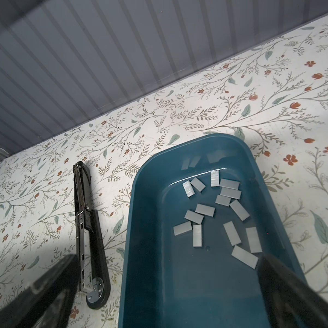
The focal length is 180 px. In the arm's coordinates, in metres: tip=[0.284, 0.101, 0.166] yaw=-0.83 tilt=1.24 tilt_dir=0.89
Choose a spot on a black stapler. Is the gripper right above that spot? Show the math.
Black stapler: at (90, 236)
Where the gripper would land: (224, 303)
Offset right in the image ≈ -0.197 m
Offset up in the image ≈ 0.092 m
Image right, in the arm's axes = (cos(yaw), sin(yaw)) = (cos(-0.83), sin(-0.83)) = (0.675, -0.738)
Image up, in the arm's axes = (-sin(yaw), cos(yaw)) = (0.738, 0.675)
Move = offset right × image right + offset up × image up = -0.197 × (0.675, -0.738) + 0.092 × (0.738, 0.675) = (-0.065, 0.207) m
Target = tip + move = (0.284, 0.101) + (-0.065, 0.207) = (0.219, 0.308) m
Distance to move = √((-0.065)² + 0.207²) = 0.217 m
Lined up (within 0.02 m)? 0.217 ≥ 0.02, so no
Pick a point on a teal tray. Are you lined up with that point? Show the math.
Teal tray: at (135, 204)
Where the gripper would land: (224, 303)
Offset right in the image ≈ -0.087 m
Offset up in the image ≈ 0.100 m
Image right, in the arm's axes = (cos(yaw), sin(yaw)) = (cos(-0.83), sin(-0.83)) = (0.675, -0.738)
Image up, in the arm's axes = (-sin(yaw), cos(yaw)) = (0.738, 0.675)
Move = offset right × image right + offset up × image up = -0.087 × (0.675, -0.738) + 0.100 × (0.738, 0.675) = (0.015, 0.132) m
Target = tip + move = (0.284, 0.101) + (0.015, 0.132) = (0.299, 0.233) m
Distance to move = √(0.015² + 0.132²) = 0.133 m
Lined up (within 0.02 m)? 0.133 ≥ 0.02, so no
